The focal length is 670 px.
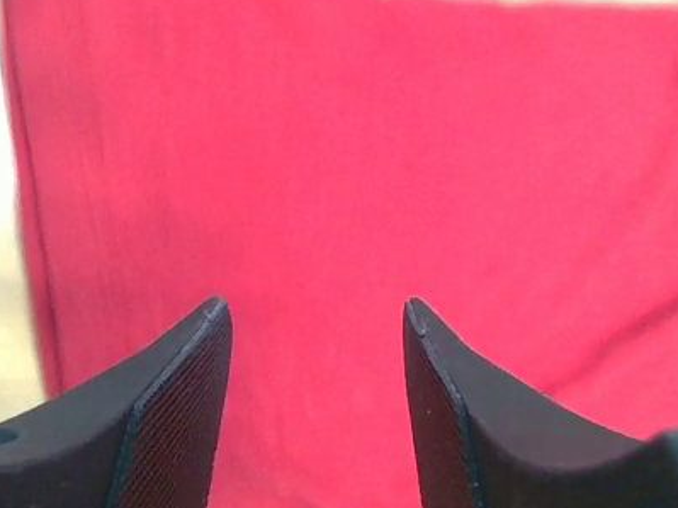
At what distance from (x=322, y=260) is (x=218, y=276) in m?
0.045

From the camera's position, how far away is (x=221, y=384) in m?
0.136

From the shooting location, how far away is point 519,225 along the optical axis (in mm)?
329

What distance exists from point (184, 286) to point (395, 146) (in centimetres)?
11.0

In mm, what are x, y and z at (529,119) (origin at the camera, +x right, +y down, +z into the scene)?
(95, -67, 329)

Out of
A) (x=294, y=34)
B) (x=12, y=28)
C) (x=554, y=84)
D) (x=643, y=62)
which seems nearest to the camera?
(x=12, y=28)

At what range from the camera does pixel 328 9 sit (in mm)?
276

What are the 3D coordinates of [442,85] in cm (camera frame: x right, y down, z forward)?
(4.8, -7.8, 30.4)

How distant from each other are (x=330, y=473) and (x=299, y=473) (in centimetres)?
1.4

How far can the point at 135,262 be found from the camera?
0.806 feet

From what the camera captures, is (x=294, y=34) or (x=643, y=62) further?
(x=643, y=62)

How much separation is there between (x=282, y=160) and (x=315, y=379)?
0.302 ft

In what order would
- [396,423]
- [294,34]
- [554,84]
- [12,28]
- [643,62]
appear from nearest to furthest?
[12,28] → [294,34] → [396,423] → [554,84] → [643,62]

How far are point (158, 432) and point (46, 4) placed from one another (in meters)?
0.193

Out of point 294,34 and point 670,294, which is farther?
point 670,294

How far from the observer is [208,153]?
0.256 m

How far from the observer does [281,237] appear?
271 millimetres

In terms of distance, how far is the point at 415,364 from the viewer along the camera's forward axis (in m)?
0.118

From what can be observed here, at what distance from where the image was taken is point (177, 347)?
11.3 centimetres

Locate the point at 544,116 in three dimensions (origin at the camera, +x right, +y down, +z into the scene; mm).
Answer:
(104, -70, 334)

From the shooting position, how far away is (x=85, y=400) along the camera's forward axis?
90 millimetres

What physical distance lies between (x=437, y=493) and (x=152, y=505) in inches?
1.50
